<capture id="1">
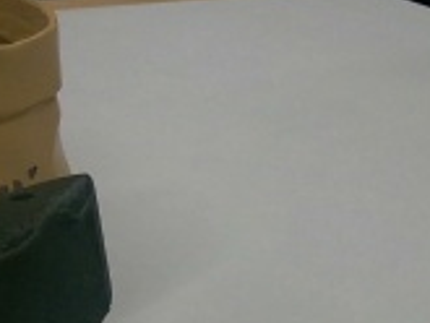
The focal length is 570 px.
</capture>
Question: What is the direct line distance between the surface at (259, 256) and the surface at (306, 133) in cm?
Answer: 11.5 cm

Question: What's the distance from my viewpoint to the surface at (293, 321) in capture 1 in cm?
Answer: 17.9 cm

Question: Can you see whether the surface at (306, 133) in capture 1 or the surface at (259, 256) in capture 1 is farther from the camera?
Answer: the surface at (306, 133) in capture 1

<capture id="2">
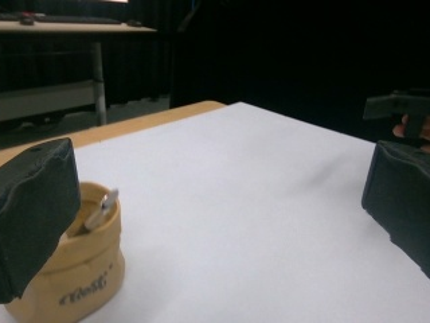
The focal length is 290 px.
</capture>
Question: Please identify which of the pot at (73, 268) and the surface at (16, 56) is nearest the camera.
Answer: the pot at (73, 268)

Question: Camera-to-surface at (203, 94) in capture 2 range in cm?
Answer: 153.8 cm

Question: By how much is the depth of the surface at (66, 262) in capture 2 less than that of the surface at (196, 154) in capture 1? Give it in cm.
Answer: 10.6 cm

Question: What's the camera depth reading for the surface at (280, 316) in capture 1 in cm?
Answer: 18.1 cm

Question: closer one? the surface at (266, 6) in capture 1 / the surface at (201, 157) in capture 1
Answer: the surface at (201, 157) in capture 1

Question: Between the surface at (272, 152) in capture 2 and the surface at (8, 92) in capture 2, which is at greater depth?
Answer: the surface at (8, 92) in capture 2

